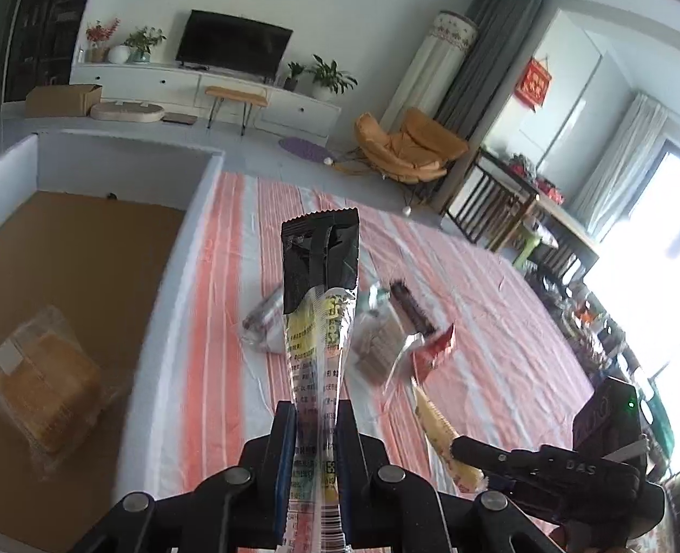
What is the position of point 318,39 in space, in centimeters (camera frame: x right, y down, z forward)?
(-13.2, -203.8, 230.4)

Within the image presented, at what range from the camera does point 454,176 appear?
261.6 cm

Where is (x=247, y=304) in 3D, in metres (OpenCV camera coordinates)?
(-0.102, 0.030, 0.359)

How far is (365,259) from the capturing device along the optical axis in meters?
0.548

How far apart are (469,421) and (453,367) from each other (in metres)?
0.087

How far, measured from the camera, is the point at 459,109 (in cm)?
245.5

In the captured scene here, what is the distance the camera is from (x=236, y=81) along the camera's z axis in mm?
2248

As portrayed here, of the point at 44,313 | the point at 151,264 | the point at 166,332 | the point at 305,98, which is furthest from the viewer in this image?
the point at 305,98

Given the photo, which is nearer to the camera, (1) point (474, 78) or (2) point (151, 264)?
(2) point (151, 264)

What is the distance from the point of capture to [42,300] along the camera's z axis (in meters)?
0.219

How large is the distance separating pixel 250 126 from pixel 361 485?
113.03 inches

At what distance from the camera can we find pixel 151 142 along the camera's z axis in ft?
1.160

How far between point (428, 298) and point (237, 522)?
517 millimetres

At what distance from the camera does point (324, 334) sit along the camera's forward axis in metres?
0.122

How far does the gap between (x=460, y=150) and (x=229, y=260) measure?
8.045 ft

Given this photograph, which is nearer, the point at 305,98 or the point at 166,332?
the point at 166,332

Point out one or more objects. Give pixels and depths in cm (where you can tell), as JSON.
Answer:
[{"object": "wrapped yellow cake", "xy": [46, 384], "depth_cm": 15.0}, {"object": "long black-topped snack packet", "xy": [320, 333], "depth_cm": 12.3}, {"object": "white box", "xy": [179, 300]}]

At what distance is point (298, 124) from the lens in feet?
8.602
